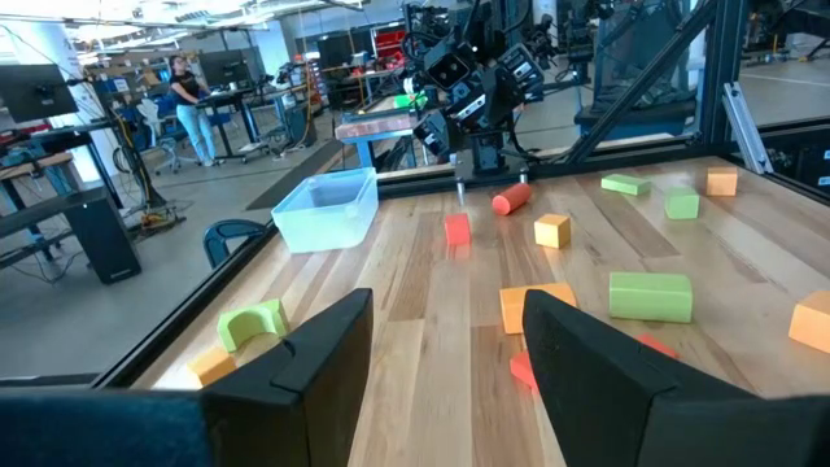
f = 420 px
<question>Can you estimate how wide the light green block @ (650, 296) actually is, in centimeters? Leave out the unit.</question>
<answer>3.8</answer>
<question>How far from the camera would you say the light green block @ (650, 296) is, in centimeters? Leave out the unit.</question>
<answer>33.8</answer>
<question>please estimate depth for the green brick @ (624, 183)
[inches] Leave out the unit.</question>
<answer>23.6</answer>
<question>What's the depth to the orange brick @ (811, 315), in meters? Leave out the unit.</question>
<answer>0.288</answer>
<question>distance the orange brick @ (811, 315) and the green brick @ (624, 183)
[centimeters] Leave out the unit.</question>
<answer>33.8</answer>
